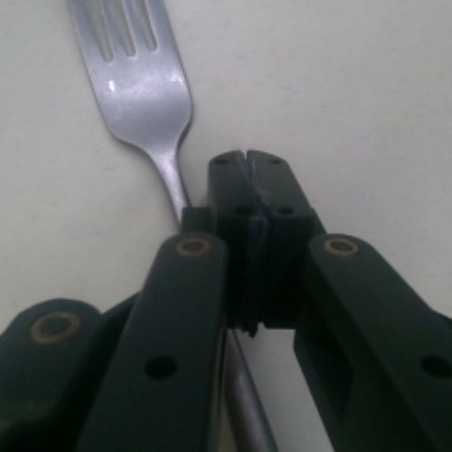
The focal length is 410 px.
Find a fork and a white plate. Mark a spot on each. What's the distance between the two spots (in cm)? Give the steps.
Fork: pixel (129, 49), depth ≈ 10.5 cm
White plate: pixel (432, 106), depth ≈ 11.9 cm
Gap across the image ≈ 8.7 cm
Depth gap = 11.9 - 10.5 = 1.4 cm
Total distance = sqrt(gap across the image^2 + depth gap^2) = sqrt(8.7^2 + 1.4^2) = 8.8 cm
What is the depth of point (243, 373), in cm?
9.9
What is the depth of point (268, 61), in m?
0.111
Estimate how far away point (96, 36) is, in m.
0.104
